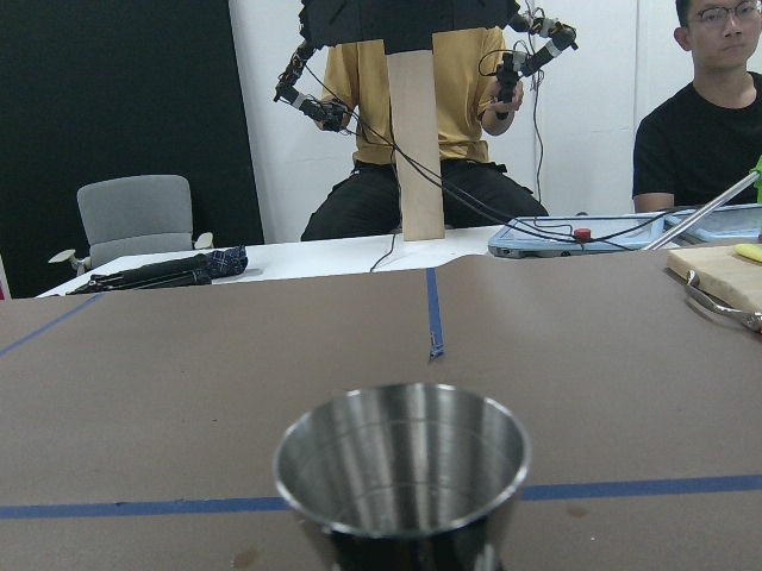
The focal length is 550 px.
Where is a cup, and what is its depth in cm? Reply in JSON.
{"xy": [400, 476], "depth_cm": 12.6}
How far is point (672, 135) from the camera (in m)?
1.420
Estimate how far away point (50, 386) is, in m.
0.433
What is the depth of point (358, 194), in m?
1.504
